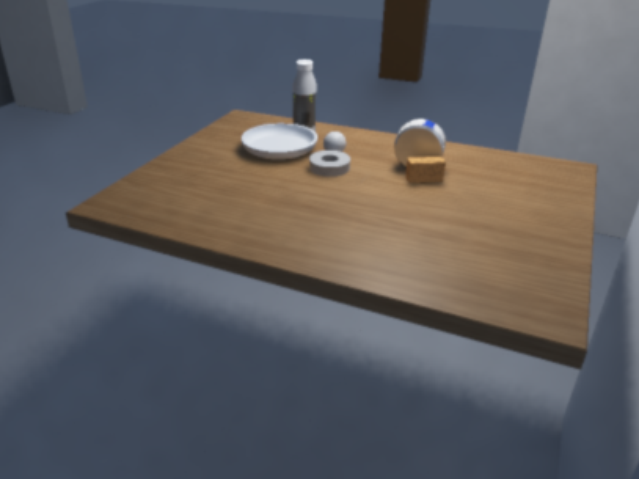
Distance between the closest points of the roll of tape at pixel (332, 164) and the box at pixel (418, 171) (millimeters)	98
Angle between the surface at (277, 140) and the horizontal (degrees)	2
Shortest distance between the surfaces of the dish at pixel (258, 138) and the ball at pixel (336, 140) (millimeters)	13
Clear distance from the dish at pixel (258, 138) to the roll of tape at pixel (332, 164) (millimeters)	20
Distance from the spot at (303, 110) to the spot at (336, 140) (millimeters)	127
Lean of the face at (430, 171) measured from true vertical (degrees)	0
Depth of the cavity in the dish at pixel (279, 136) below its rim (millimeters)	19
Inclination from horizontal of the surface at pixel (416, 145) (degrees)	90
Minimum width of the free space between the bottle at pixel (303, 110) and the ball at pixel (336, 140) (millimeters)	85
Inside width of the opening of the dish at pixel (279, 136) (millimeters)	136
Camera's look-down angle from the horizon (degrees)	31
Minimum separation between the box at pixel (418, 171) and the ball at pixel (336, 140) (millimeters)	135
